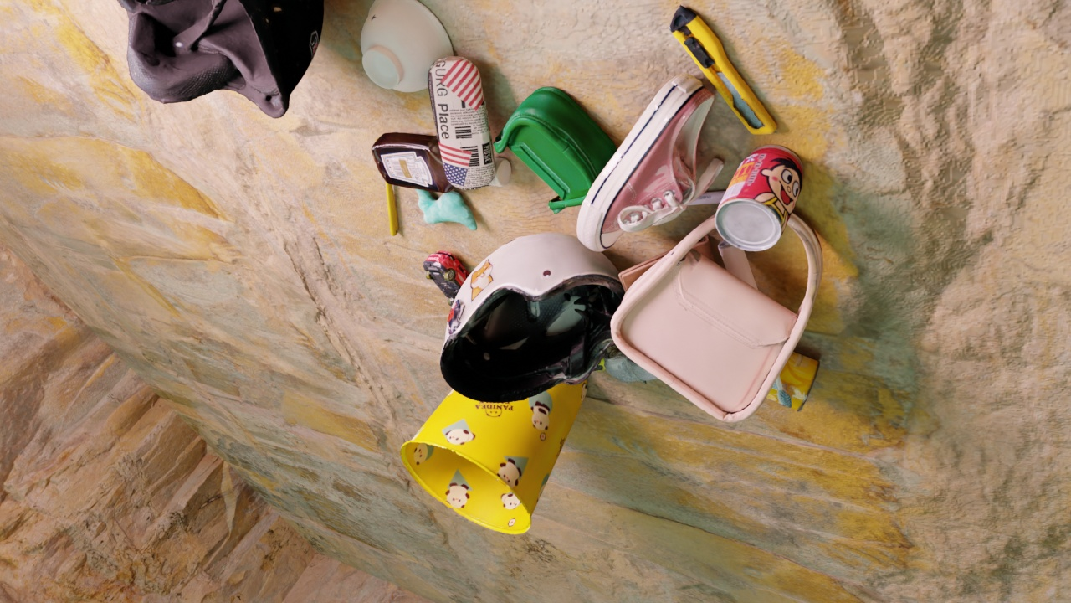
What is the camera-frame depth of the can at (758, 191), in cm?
76.4
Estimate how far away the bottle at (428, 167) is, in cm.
100.7
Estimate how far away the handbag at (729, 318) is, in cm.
85.1
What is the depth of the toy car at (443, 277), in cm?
119.6
